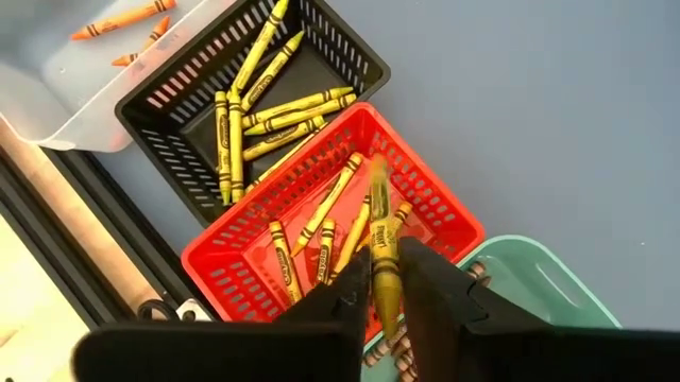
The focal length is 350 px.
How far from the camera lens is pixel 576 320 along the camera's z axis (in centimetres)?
21.3

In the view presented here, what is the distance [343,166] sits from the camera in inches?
10.42

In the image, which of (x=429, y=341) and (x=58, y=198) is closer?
(x=429, y=341)

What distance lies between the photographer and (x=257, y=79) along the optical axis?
0.273m

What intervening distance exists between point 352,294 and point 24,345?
33.7 centimetres

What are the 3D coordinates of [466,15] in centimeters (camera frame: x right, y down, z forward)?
(9.9, -14.4, 27.4)

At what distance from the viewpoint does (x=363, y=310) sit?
0.207 ft

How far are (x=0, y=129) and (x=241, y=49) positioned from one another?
0.733ft

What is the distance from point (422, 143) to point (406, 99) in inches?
1.49

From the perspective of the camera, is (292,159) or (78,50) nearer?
(292,159)

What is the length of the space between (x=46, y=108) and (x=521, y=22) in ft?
1.253

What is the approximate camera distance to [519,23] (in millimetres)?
269

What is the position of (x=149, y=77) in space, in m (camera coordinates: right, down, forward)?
(-0.130, -0.078, 0.228)

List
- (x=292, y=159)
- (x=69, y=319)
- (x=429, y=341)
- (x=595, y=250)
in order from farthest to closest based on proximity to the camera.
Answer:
(x=69, y=319), (x=595, y=250), (x=292, y=159), (x=429, y=341)

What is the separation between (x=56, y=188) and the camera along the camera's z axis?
0.281 m

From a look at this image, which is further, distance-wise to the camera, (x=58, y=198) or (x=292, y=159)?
(x=58, y=198)

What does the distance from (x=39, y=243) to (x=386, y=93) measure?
0.291 meters

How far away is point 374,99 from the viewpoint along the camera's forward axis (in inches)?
10.69

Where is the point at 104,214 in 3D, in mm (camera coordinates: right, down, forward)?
(-180, 15, 257)

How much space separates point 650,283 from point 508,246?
12.5cm

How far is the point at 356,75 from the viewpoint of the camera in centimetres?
25.0

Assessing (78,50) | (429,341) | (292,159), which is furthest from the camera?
(78,50)

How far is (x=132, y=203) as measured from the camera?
0.274 m
